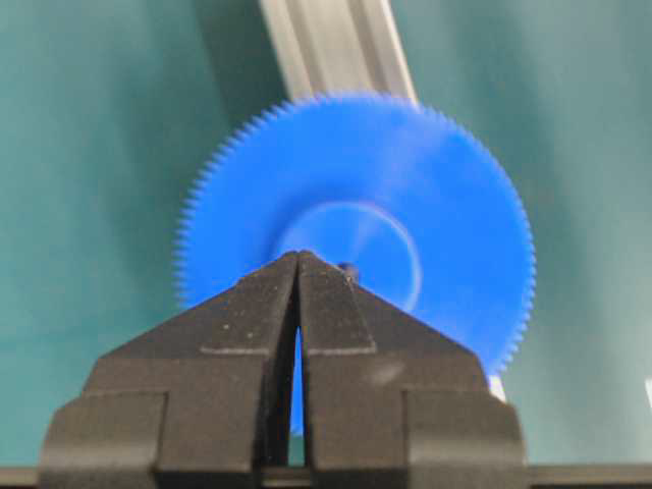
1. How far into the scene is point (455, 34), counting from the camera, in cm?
32.1 centimetres
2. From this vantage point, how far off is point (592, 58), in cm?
31.1 centimetres
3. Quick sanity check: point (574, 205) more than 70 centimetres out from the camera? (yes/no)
no
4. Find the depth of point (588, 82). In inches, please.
12.4 inches
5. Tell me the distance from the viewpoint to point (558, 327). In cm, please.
33.6 centimetres
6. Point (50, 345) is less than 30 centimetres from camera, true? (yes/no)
no
